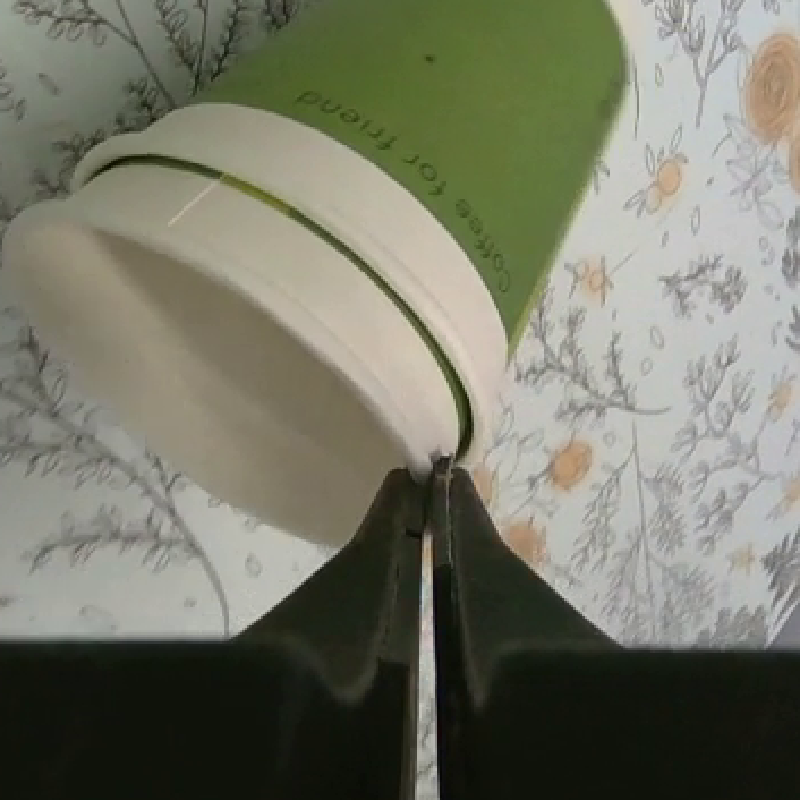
* **true width of the outer cup:** 73 millimetres.
* **physical length of the outer cup:** 134 millimetres.
* **viewer distance to the outer cup:** 125 millimetres.
